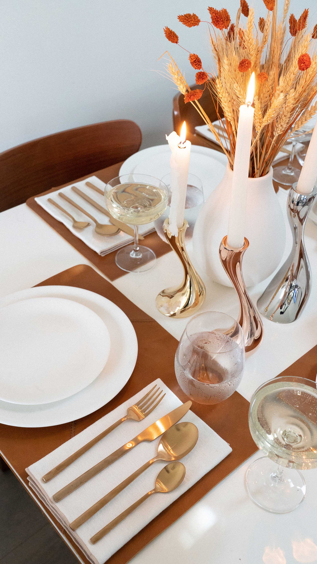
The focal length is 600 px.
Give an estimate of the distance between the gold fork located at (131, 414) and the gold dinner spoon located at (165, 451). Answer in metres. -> The distance is about 0.067 m.
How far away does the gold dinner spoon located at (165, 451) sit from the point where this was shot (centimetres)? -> It's roughly 72.6 cm from the lens.
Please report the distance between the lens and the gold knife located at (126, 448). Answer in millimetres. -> Estimated at 727 mm.
